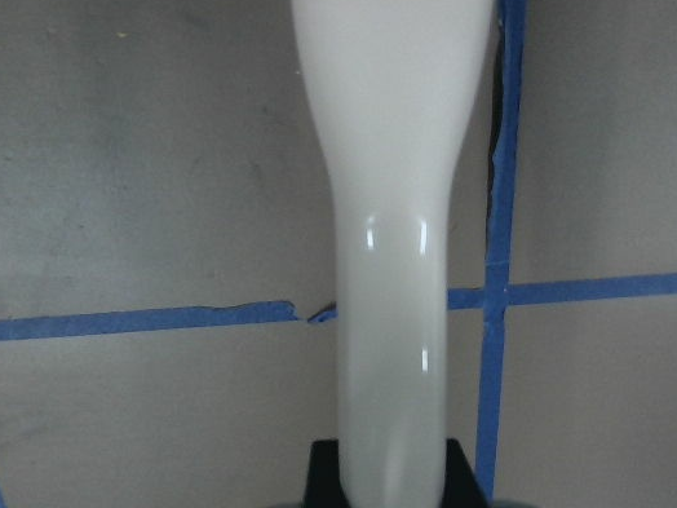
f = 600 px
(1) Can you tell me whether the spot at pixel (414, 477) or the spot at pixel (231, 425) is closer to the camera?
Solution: That would be the spot at pixel (414, 477).
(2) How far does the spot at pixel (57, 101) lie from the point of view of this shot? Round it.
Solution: Maybe 21 cm.
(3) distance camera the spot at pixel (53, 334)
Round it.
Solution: I'd say 25 cm.
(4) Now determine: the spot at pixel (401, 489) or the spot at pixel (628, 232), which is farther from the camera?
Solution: The spot at pixel (628, 232) is further.
